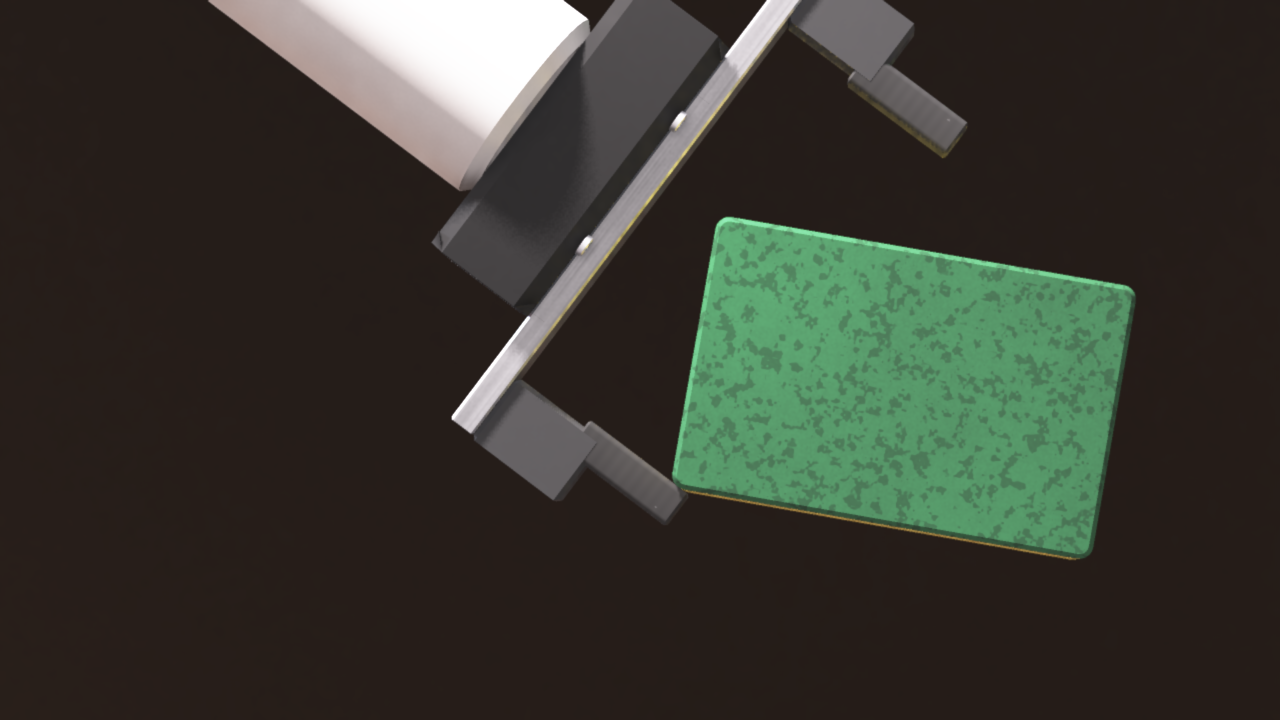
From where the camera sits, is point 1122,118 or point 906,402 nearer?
point 906,402

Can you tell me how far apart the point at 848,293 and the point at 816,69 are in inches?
9.52

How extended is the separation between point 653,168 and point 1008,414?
9.5 cm

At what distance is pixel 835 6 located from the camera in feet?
3.562

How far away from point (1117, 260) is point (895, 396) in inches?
15.79

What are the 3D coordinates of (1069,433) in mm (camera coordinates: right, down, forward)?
(93, 16, 1068)

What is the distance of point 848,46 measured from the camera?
108.5 cm

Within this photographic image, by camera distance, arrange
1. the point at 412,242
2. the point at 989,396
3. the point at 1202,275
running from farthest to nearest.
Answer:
the point at 1202,275
the point at 412,242
the point at 989,396

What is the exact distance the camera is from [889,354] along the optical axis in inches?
42.15

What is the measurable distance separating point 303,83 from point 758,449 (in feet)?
0.712

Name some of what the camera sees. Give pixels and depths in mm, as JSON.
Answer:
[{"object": "sponge", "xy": [904, 388], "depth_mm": 1070}]

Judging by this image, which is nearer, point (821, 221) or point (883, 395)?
point (883, 395)

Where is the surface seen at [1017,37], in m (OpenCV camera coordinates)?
(0.101, -0.086, 1.321)

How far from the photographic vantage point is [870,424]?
107.0cm

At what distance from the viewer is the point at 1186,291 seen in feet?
4.898

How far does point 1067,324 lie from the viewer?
1070 millimetres

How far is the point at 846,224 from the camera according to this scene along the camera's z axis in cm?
138.9

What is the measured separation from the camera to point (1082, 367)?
3.507 ft
